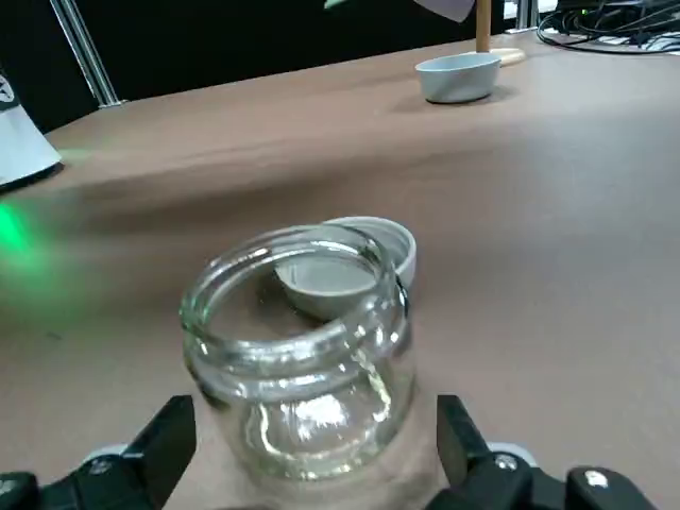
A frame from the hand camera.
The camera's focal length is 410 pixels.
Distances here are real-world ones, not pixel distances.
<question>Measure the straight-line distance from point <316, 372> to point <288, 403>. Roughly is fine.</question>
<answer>approx. 16 mm</answer>
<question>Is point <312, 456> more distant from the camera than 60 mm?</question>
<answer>yes</answer>
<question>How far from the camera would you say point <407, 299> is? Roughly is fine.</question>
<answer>approx. 232 mm</answer>
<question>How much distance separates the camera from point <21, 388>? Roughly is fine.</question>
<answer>approx. 223 mm</answer>
